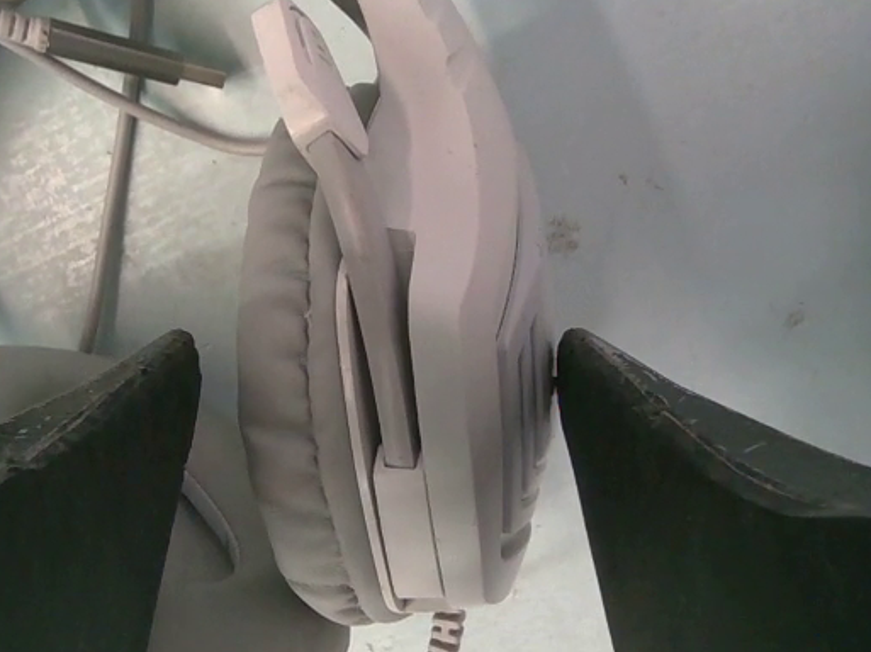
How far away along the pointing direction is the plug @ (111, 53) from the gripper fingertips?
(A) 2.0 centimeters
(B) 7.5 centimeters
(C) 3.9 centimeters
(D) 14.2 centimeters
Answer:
B
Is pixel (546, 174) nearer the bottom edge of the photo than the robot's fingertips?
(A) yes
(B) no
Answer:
B
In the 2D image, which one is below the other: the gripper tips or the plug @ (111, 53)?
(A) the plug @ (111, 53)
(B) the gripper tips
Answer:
B
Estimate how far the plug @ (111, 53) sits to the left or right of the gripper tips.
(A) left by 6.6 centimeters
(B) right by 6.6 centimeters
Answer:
A
